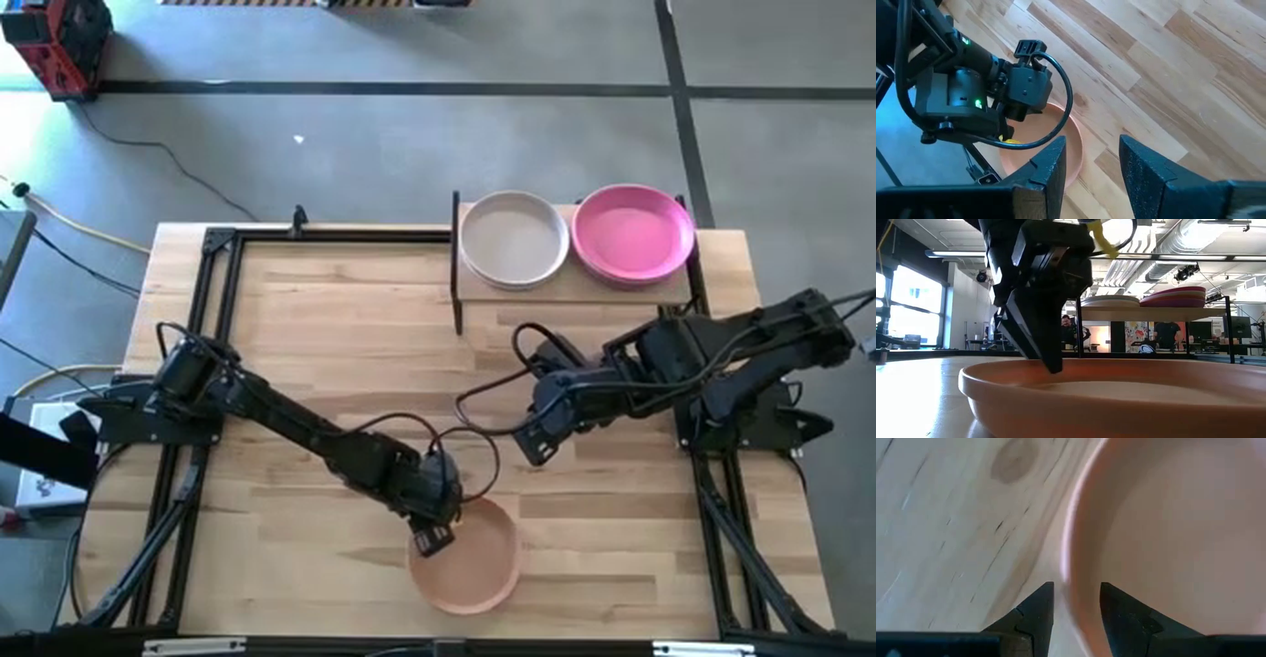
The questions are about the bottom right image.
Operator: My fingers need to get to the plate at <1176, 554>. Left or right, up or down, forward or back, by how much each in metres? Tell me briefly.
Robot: 0.064 meters right, 0.011 meters up and 0.030 meters forward.
